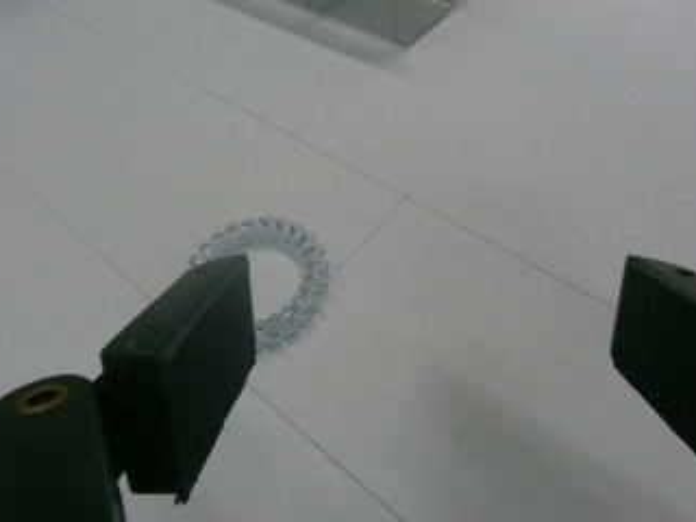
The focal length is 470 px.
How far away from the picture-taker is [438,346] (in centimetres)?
15.3

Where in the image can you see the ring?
[275, 275]

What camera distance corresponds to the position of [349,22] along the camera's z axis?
25.7 cm

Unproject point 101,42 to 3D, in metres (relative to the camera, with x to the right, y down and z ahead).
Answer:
(-0.143, -0.128, 0.287)

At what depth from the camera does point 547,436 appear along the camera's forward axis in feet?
0.436

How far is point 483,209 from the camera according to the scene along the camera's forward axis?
180 mm

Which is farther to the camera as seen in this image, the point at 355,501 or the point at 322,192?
the point at 322,192

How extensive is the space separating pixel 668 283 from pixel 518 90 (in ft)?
0.533

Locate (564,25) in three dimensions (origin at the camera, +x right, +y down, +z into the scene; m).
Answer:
(0.114, -0.125, 0.239)

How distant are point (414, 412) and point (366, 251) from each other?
2.45 inches

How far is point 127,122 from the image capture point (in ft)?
0.792

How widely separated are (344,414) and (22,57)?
28.8 cm

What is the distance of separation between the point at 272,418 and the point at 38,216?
0.144 metres

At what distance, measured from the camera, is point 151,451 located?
0.229ft

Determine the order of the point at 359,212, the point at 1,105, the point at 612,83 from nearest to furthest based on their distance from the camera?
the point at 359,212, the point at 612,83, the point at 1,105

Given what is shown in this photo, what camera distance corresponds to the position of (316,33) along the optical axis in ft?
0.863

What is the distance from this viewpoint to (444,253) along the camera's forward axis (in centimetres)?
17.2
